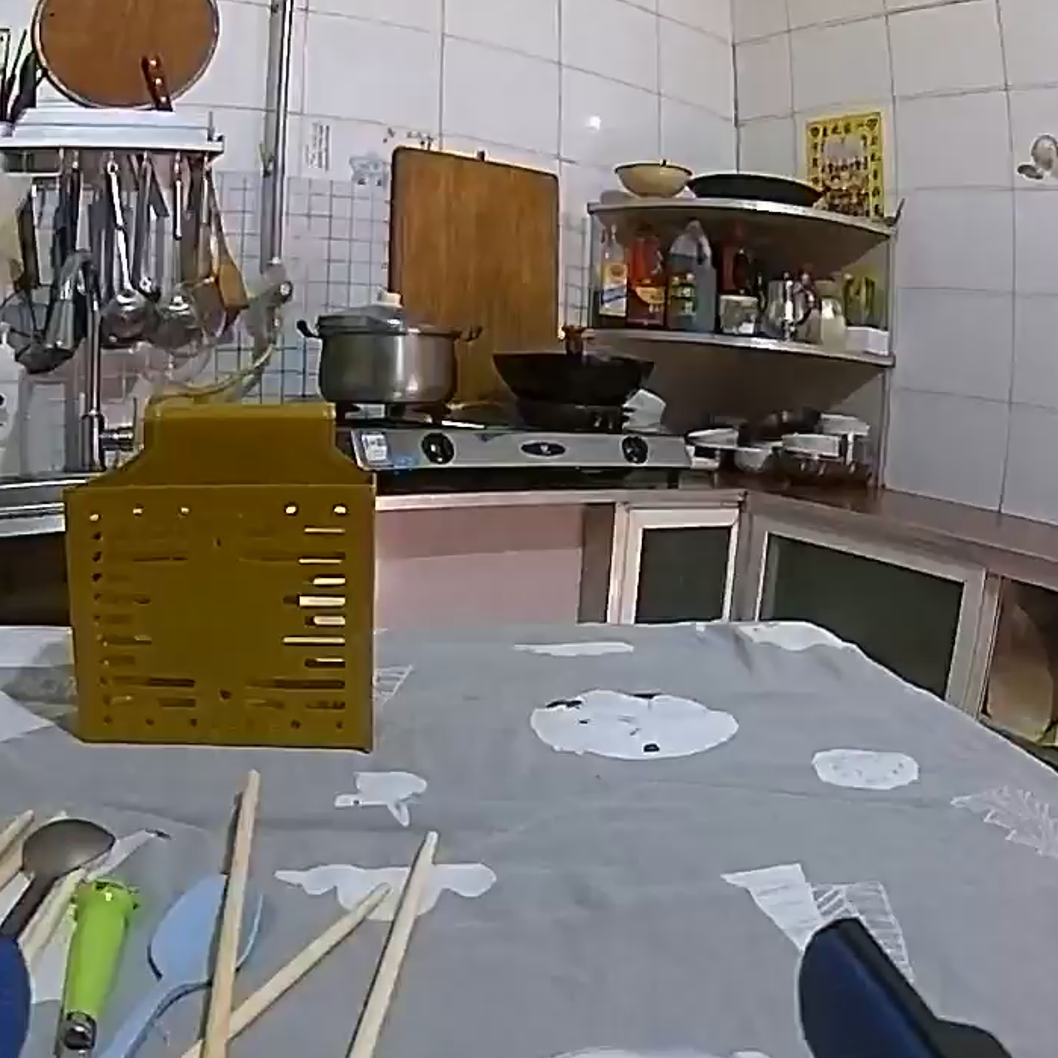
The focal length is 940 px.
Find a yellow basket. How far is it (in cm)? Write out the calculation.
Location: (224, 551)
Opposite edges: (70, 575), (373, 575)
Apparent size = 373 - 70 = 303 px
Actual size ≈ 14.8 cm
Distance from the camera = focal length * actual size / apparent size = 940 * 14.8 / 303 = 45.9 cm
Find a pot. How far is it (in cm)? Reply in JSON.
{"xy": [385, 353], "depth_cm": 150.2}
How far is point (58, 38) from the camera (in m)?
1.389
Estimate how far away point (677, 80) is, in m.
2.075
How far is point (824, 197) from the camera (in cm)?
199.9
